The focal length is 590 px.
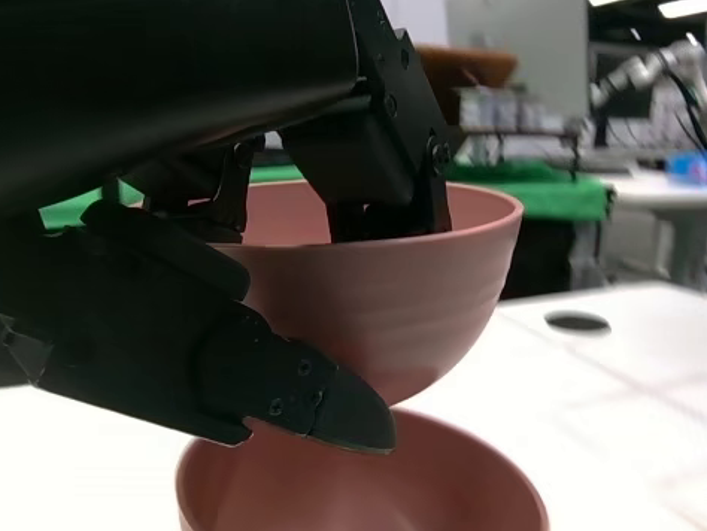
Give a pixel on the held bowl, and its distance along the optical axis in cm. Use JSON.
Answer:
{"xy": [391, 290], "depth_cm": 13.2}

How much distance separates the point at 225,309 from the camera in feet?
0.33

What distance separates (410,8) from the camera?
2.25 metres

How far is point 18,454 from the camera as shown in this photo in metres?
0.35

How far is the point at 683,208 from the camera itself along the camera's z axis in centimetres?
117.9

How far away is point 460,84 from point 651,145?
267.4cm

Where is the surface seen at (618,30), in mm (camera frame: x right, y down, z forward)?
(2374, -2111, 5140)

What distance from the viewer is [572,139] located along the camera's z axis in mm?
975

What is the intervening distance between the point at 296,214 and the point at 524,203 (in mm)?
745

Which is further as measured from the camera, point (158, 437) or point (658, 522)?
point (158, 437)

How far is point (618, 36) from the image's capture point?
16.933 feet

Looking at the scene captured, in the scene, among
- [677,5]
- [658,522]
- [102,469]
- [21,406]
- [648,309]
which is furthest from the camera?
[677,5]

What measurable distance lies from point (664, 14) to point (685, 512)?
5.79m

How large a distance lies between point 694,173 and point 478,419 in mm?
1164

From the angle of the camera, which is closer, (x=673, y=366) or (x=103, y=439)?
(x=103, y=439)

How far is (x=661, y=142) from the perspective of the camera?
3.25 metres

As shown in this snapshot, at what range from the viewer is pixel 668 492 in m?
0.31

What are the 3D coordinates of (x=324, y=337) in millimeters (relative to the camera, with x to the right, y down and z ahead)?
(-7, 16, 135)
